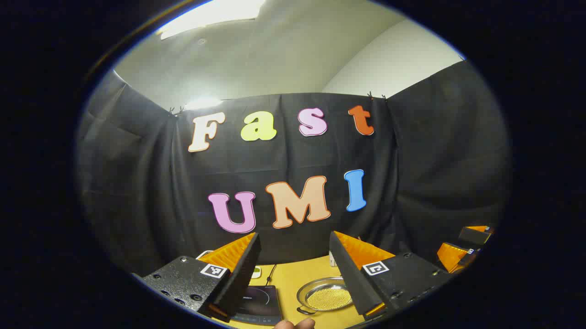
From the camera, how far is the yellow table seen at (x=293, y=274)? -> 0.624 meters
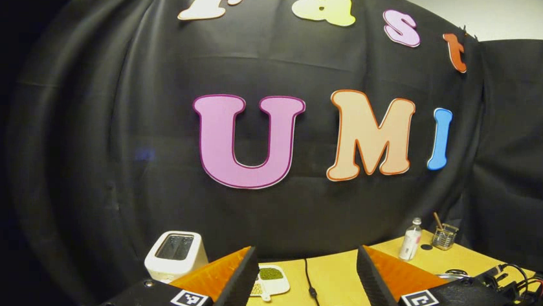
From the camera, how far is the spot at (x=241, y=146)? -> 0.588 meters
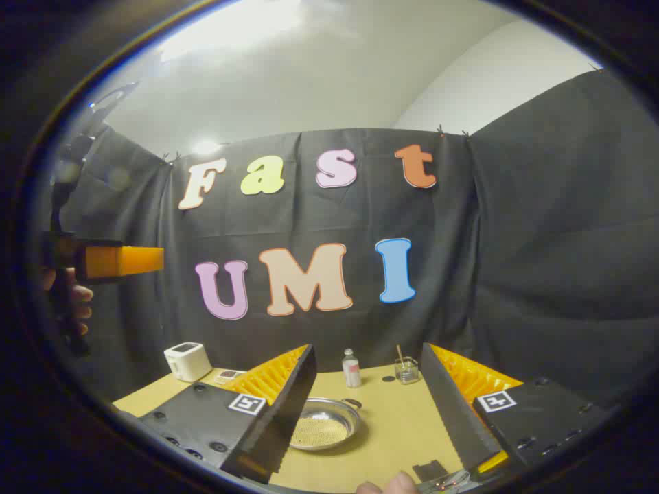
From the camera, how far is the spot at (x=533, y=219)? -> 0.551 meters
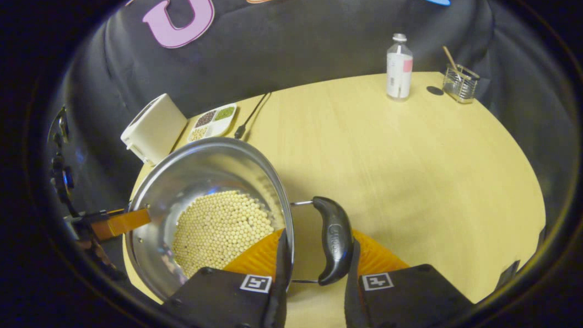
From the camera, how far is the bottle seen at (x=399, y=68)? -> 0.284 meters
